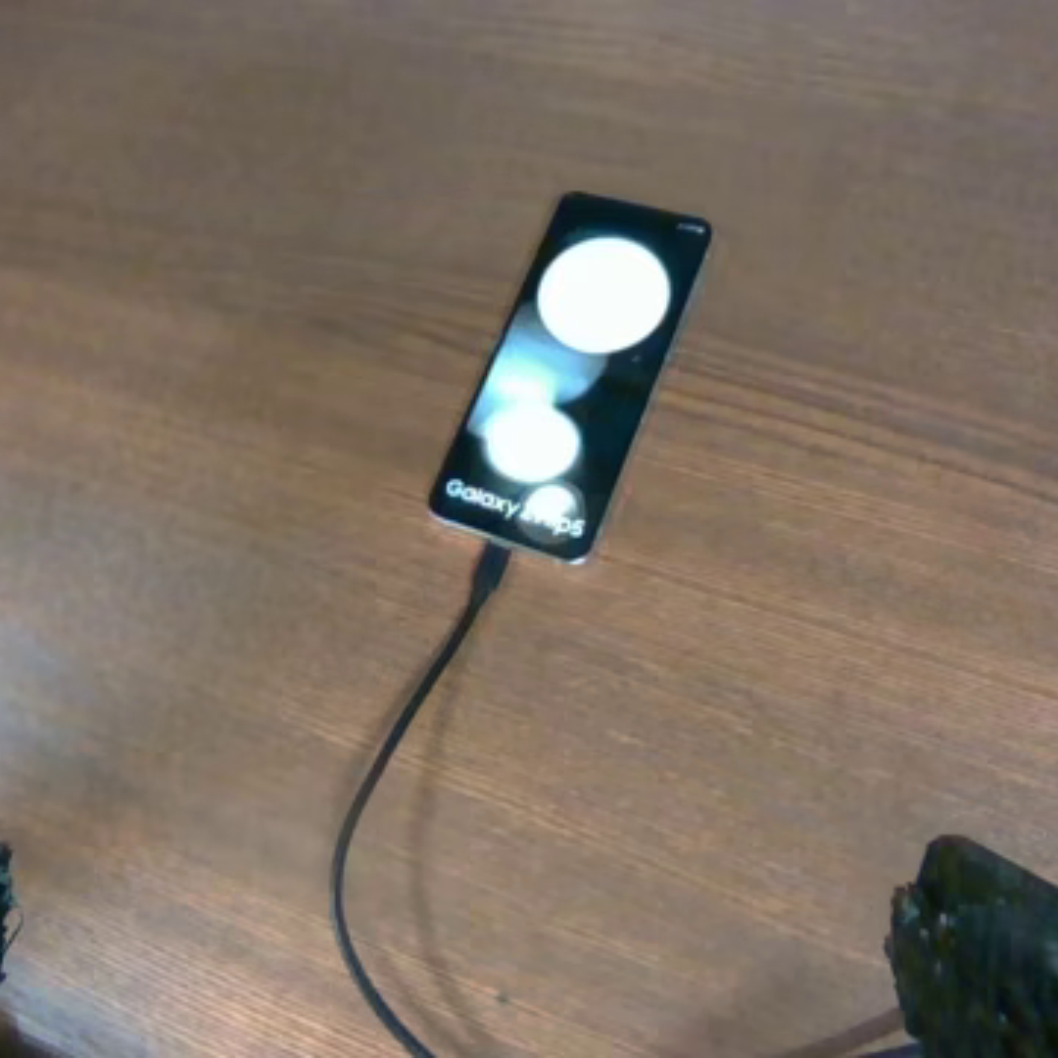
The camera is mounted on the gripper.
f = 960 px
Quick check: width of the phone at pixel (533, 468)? around 7.1 cm
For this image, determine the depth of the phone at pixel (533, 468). around 39.7 cm
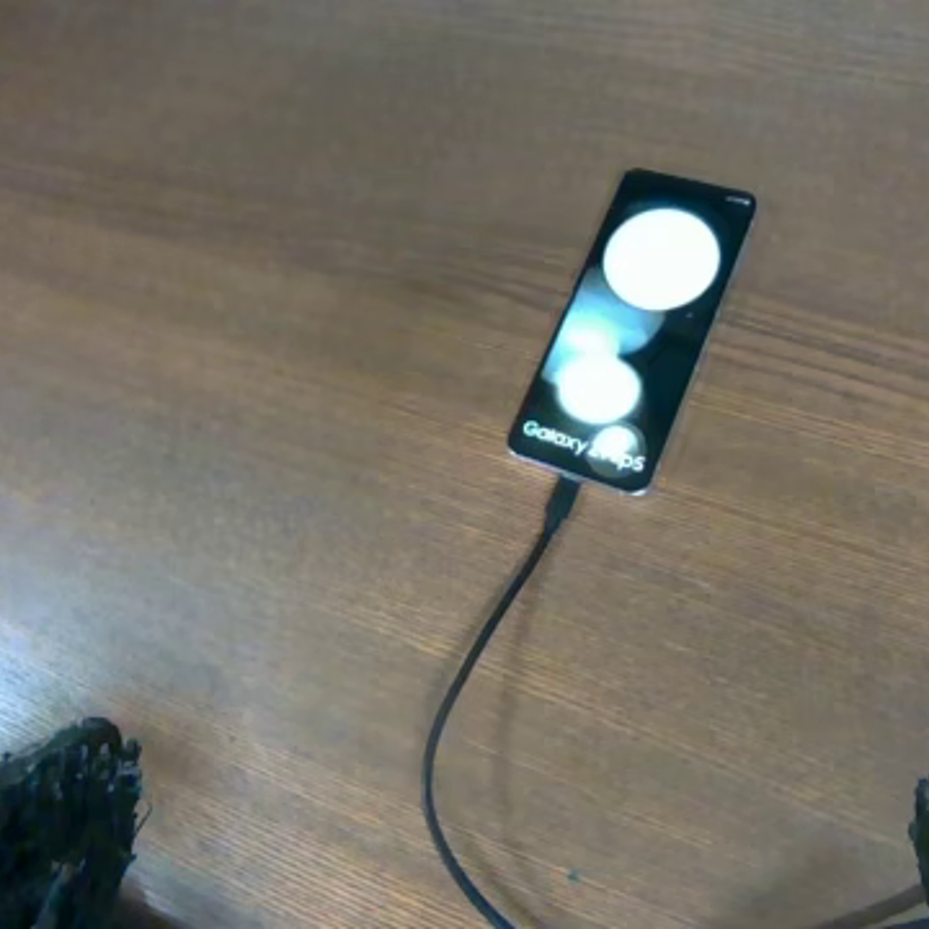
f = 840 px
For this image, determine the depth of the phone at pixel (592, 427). around 39.5 cm
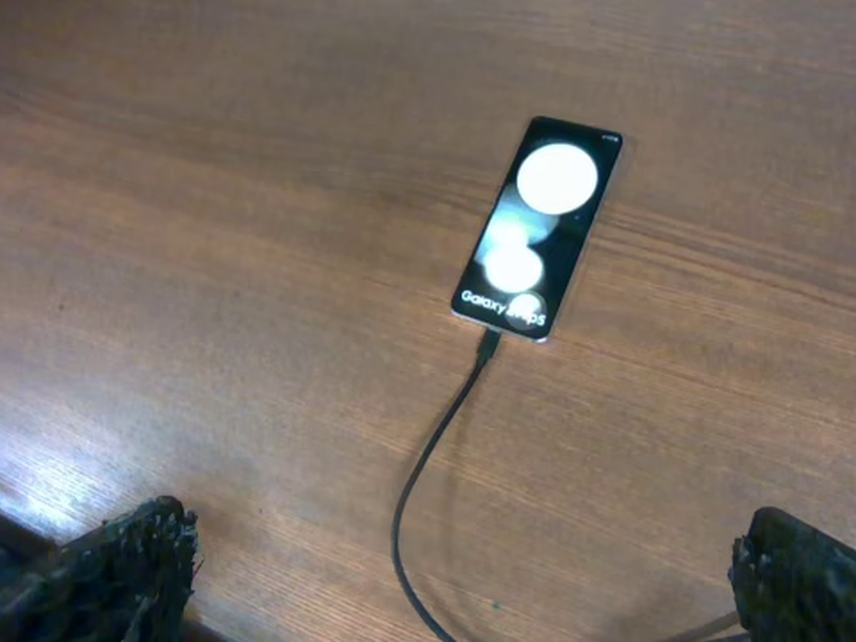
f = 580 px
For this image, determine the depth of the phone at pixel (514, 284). around 39.7 cm
